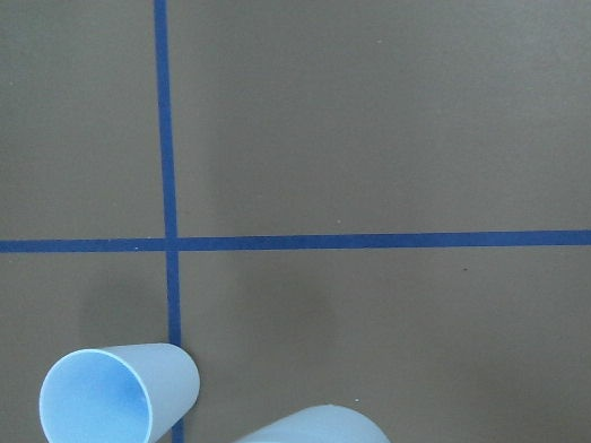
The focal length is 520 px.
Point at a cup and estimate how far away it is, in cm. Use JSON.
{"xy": [111, 400], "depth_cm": 36.5}
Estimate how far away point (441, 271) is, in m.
0.358
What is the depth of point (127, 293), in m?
0.398
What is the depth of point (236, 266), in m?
0.382
